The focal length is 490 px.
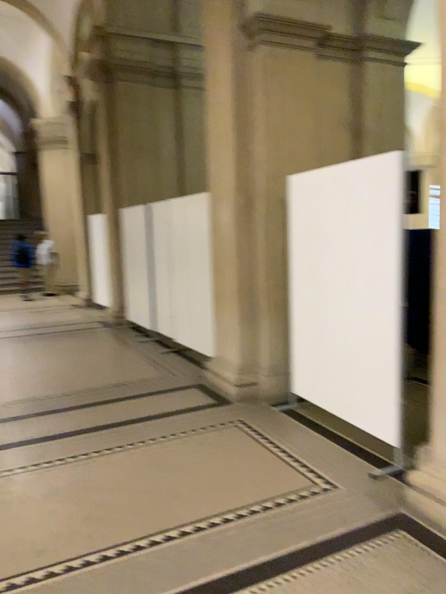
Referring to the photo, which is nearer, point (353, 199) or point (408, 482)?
point (408, 482)

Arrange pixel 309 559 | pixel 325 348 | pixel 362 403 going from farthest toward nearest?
pixel 325 348, pixel 362 403, pixel 309 559

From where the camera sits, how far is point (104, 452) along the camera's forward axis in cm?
340

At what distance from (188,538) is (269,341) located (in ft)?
7.05

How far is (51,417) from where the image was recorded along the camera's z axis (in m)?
4.07

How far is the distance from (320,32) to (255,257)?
6.73 feet

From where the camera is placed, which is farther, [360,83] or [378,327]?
[360,83]

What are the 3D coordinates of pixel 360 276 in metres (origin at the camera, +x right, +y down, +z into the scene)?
(0.88, -0.12, 3.20)

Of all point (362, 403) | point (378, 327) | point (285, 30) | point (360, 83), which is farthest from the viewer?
point (360, 83)

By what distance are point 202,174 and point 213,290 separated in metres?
1.19

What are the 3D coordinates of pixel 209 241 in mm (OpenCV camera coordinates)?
(-138, -502, 4586)

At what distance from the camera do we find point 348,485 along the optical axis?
113 inches

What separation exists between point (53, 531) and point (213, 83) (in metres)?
3.62

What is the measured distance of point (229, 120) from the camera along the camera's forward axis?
13.9 feet

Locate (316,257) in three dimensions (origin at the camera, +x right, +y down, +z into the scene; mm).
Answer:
(678, -278, 3639)

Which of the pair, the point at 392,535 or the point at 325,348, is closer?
the point at 392,535

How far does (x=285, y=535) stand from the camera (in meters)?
2.42

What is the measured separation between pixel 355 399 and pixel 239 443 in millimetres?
866

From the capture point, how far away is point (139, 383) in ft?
16.1

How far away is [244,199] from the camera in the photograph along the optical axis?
4.29m

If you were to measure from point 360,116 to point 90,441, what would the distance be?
12.2 ft

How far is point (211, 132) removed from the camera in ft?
14.4

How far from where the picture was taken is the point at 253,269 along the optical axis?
14.3 feet
